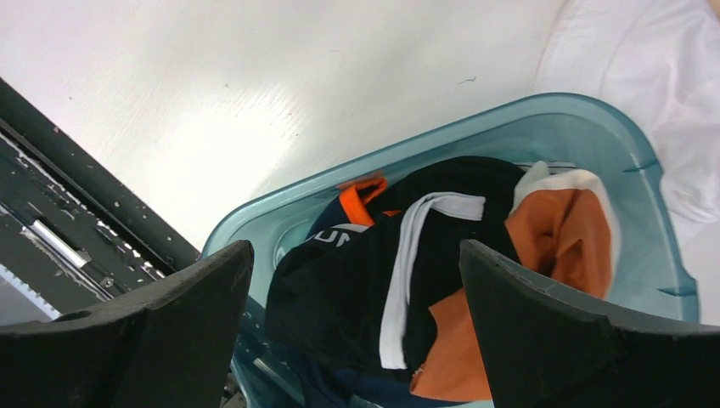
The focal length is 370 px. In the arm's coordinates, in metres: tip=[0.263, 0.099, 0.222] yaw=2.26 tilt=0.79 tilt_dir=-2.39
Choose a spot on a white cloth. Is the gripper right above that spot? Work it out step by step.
White cloth: pixel (461, 206)
Spot straight below the gripper: (369, 204)
Offset right in the picture ≈ 0.071 m
Offset up in the picture ≈ 0.003 m
Picture right, in the arm's axes = (cos(yaw), sin(yaw)) = (cos(2.26), sin(2.26)) = (-0.636, 0.772)
Picture up, in the arm's axes = (-sin(yaw), cos(yaw)) = (-0.772, -0.636)
Move = offset right × picture right + offset up × picture up = 0.071 × (-0.636, 0.772) + 0.003 × (-0.772, -0.636) = (-0.047, 0.053) m
Target = tip + move = (0.263, 0.099) + (-0.047, 0.053) = (0.216, 0.152) m
Distance to move = √((-0.047)² + 0.053²) = 0.071 m
Lined up (within 0.02 m)? 0.071 ≥ 0.02, so no
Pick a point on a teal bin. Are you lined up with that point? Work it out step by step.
Teal bin: pixel (554, 127)
Spot straight below the gripper: (369, 204)
Offset right in the picture ≈ 0.145 m
Offset up in the picture ≈ 0.064 m
Picture right, in the arm's axes = (cos(yaw), sin(yaw)) = (cos(2.26), sin(2.26)) = (-0.636, 0.772)
Picture up, in the arm's axes = (-sin(yaw), cos(yaw)) = (-0.772, -0.636)
Move = offset right × picture right + offset up × picture up = 0.145 × (-0.636, 0.772) + 0.064 × (-0.772, -0.636) = (-0.142, 0.071) m
Target = tip + move = (0.263, 0.099) + (-0.142, 0.071) = (0.121, 0.170) m
Distance to move = √((-0.142)² + 0.071²) = 0.159 m
Lined up (within 0.02 m)? 0.159 ≥ 0.02, so no
